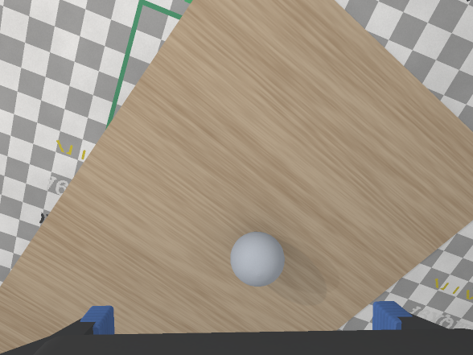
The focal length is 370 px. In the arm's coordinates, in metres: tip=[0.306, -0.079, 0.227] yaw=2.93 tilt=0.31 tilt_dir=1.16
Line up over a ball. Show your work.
Ball: at (257, 258)
Where the gripper would land: (240, 179)
Error right in the picture ≈ 0.013 m
Error up in the picture ≈ -0.044 m
Picture right, in the arm's axes = (cos(yaw), sin(yaw)) = (cos(2.93), sin(2.93)) = (-0.978, 0.210)
Picture up, in the arm's axes = (-sin(yaw), cos(yaw)) = (-0.210, -0.978)
Move = error right * picture right + error up * picture up = 0.013 * (-0.978, 0.210) + (-0.044) * (-0.210, -0.978) = (-0.003, 0.046) m
Target = tip + move = (0.306, -0.079) + (-0.003, 0.046) = (0.303, -0.033) m
Length of the move = sqrt((-0.003)^2 + 0.046^2) = 0.046 m
Lined up to begin with (within 0.02 m)? 0.046 >= 0.02, so no
